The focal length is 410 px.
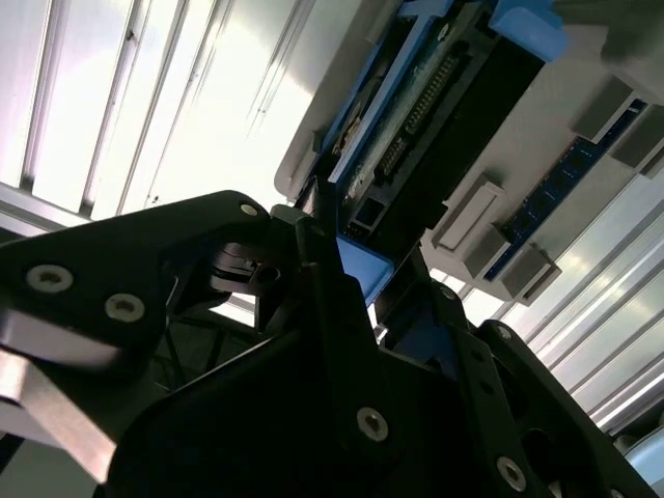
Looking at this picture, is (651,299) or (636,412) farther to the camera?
(636,412)

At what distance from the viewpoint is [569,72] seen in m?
0.24

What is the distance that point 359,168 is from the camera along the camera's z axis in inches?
5.24

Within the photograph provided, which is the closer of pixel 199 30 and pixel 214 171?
pixel 199 30

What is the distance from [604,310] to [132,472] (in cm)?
38.1

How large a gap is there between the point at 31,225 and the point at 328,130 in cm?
22.3

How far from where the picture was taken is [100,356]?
6.0 cm

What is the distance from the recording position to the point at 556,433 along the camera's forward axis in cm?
9.1

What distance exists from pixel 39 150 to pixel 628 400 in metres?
0.54

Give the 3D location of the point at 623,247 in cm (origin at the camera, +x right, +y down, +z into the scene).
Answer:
(22.1, 0.0, 30.8)

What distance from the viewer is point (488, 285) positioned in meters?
0.31

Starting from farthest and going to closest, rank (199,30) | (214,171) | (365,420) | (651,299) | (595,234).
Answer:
(651,299) → (595,234) → (214,171) → (199,30) → (365,420)

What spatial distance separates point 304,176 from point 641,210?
0.798 ft

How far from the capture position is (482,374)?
8.8cm

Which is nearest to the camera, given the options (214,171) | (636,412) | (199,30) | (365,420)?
(365,420)

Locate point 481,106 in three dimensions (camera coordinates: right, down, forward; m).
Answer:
(0.038, -0.035, 0.102)

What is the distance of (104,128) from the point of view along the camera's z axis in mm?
262

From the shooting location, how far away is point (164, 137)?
0.870ft

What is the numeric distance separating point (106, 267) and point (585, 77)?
0.903 feet

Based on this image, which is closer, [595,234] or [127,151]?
[127,151]

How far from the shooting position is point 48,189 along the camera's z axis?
281mm

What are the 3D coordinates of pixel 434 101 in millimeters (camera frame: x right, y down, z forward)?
(27, -38, 107)

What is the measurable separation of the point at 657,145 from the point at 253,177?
24.7cm
